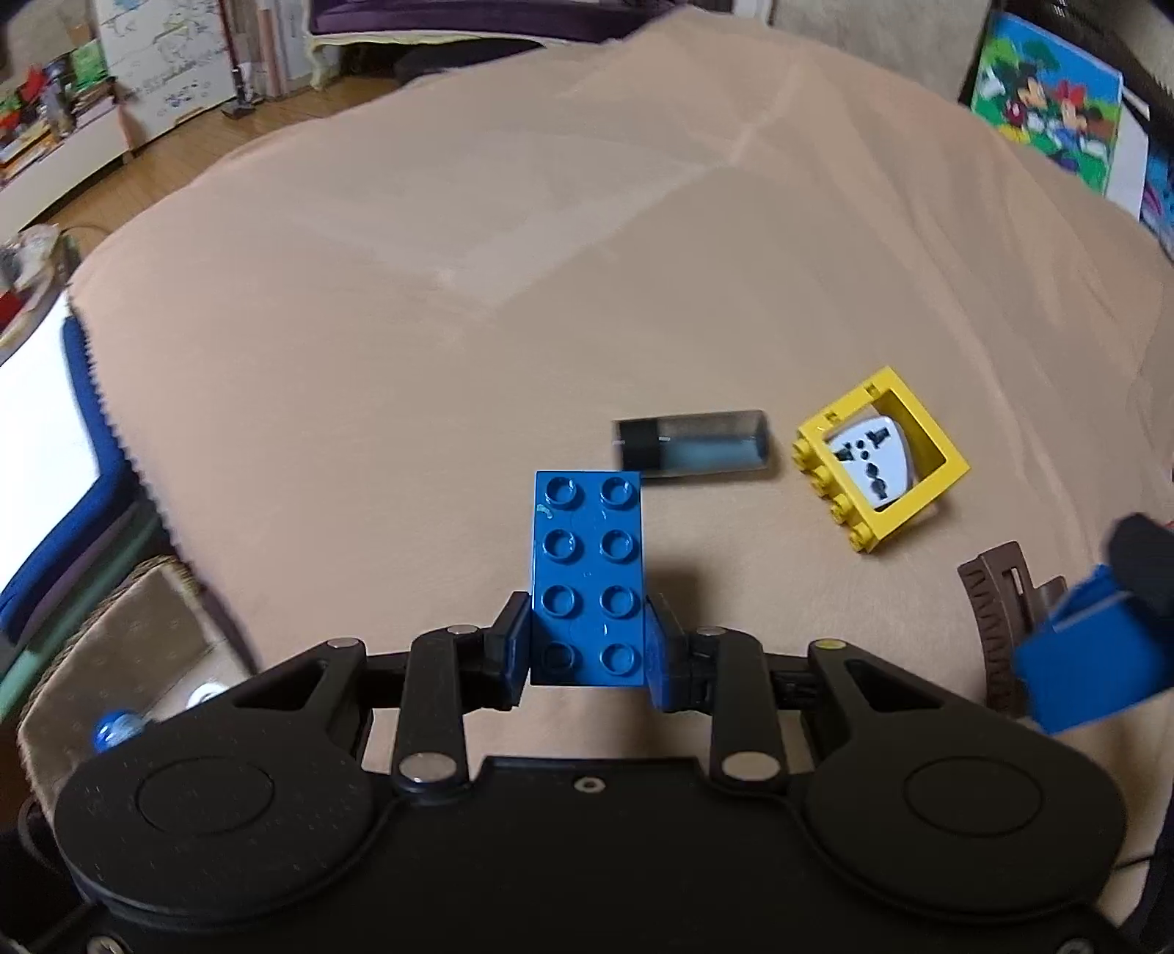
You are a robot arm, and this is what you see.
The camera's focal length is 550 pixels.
(1) Tell me if the long blue studded brick would slide into a 6 centimetres opening without touching the sides. Format: JSON
Solution: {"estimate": true}
(2) how long the long blue studded brick is? Use cm. Format: JSON
Solution: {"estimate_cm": 5.8}
(3) Which one's nearer, the long blue studded brick or the tan cloth @ (417, 299)? Format: JSON
Solution: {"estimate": "long blue studded brick"}
